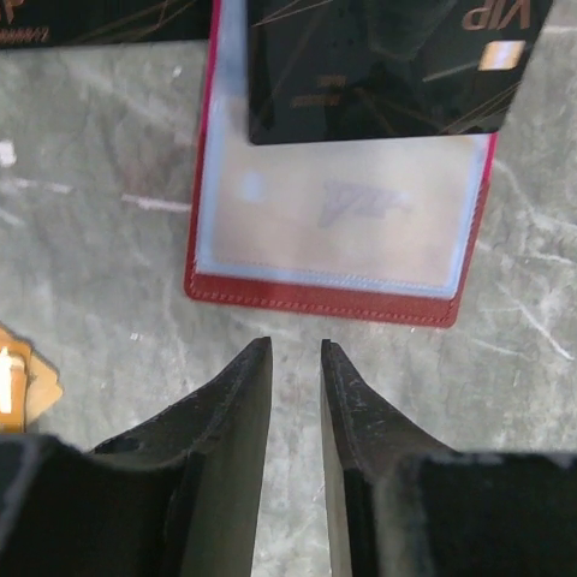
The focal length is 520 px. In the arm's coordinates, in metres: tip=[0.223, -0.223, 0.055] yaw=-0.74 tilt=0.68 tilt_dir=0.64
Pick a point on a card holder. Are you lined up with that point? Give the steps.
Card holder: pixel (326, 299)
Spot straight below the gripper: (283, 314)
Offset right in the image ≈ 0.016 m
Offset up in the image ≈ 0.005 m
Image right, in the arm's axes = (cos(yaw), sin(yaw)) = (cos(-0.74), sin(-0.74)) = (0.738, -0.674)
Image up, in the arm's axes = (-sin(yaw), cos(yaw)) = (0.674, 0.738)
Move = offset right × image right + offset up × image up = 0.016 × (0.738, -0.674) + 0.005 × (0.674, 0.738) = (0.015, -0.007) m
New position = tip + move = (0.223, -0.223) + (0.015, -0.007) = (0.238, -0.230) m
Distance to move = √(0.015² + (-0.007)²) = 0.017 m
Lined up (within 0.02 m)? 0.017 < 0.02, so yes
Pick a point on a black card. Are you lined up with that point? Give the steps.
Black card: pixel (374, 61)
Spot straight below the gripper: (283, 314)
Offset right in the image ≈ 0.023 m
Offset up in the image ≈ 0.080 m
Image right, in the arm's axes = (cos(yaw), sin(yaw)) = (cos(-0.74), sin(-0.74)) = (0.738, -0.674)
Image up, in the arm's axes = (-sin(yaw), cos(yaw)) = (0.674, 0.738)
Move = offset right × image right + offset up × image up = 0.023 × (0.738, -0.674) + 0.080 × (0.674, 0.738) = (0.071, 0.044) m
New position = tip + move = (0.223, -0.223) + (0.071, 0.044) = (0.294, -0.179) m
Distance to move = √(0.071² + 0.044²) = 0.084 m
Lined up (within 0.02 m)? 0.084 ≥ 0.02, so no
